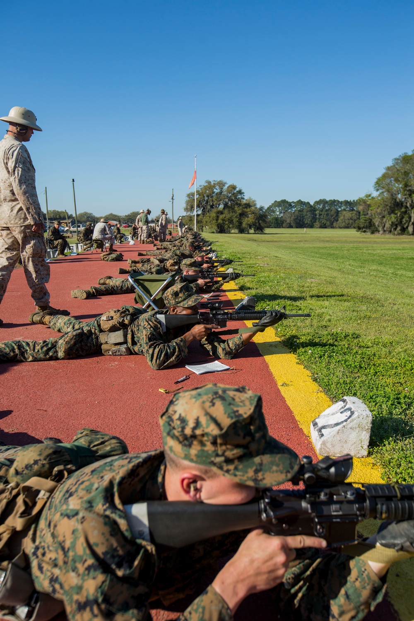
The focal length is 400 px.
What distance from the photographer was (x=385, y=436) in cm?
349

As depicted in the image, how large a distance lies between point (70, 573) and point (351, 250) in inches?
1231

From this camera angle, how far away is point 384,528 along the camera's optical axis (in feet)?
6.32

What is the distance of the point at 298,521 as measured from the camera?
5.90ft

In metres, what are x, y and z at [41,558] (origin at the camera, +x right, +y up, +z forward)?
(-0.76, -1.14, 1.83)

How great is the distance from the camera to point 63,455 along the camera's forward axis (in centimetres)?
229

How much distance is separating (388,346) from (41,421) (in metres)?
4.81

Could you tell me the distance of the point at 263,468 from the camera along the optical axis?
1765 millimetres

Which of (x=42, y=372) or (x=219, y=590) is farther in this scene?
(x=42, y=372)

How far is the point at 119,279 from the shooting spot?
10.9m

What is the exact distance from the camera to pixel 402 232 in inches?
2208

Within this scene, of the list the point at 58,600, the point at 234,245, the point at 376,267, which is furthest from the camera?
the point at 234,245

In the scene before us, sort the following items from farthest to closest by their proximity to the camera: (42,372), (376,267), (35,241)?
(376,267) > (35,241) > (42,372)

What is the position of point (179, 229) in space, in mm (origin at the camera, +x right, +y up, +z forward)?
(-2334, 6965, 34281)

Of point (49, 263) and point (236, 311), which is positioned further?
point (49, 263)

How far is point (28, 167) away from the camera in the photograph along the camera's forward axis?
23.0 feet

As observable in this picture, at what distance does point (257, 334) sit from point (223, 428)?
5.45 metres

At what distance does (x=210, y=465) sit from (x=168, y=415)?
29 cm

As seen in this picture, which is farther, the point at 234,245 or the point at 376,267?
the point at 234,245

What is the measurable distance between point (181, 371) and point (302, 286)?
265 inches

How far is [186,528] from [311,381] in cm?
338

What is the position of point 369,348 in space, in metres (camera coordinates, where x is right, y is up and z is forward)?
(2.38, -0.55, 5.82)

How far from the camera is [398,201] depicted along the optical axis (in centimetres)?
5709
